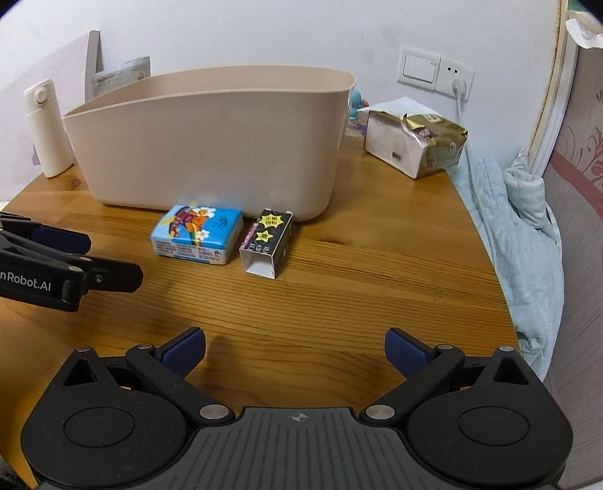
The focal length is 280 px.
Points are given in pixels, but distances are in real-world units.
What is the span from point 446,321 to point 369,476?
0.171 metres

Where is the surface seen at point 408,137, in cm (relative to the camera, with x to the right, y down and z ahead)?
(13.7, -16.1, 31.0)

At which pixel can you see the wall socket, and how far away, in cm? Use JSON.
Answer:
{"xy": [456, 79], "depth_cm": 44.9}

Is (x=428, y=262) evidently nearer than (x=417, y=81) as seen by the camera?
Yes

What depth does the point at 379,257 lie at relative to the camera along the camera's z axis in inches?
8.88

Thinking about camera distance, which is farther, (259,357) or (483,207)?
(483,207)

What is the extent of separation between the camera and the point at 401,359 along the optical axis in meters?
0.114

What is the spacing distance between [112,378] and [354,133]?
47.7cm

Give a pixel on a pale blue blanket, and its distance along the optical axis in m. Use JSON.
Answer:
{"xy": [520, 241], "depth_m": 0.331}

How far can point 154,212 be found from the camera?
0.257 metres

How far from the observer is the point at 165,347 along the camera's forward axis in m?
0.095

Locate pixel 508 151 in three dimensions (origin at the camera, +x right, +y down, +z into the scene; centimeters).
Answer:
(54.0, -29.4, 53.4)

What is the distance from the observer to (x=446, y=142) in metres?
0.311

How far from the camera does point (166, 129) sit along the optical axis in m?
0.175

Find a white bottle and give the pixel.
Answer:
(47, 128)

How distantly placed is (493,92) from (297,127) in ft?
2.025

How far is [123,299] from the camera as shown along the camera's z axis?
0.596 feet

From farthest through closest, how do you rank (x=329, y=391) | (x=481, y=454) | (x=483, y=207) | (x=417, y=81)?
(x=417, y=81) → (x=483, y=207) → (x=329, y=391) → (x=481, y=454)

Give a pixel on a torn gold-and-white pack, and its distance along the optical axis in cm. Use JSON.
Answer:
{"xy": [417, 141], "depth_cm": 30.2}

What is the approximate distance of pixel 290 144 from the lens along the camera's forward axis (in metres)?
0.180

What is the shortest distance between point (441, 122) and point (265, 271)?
0.335 metres
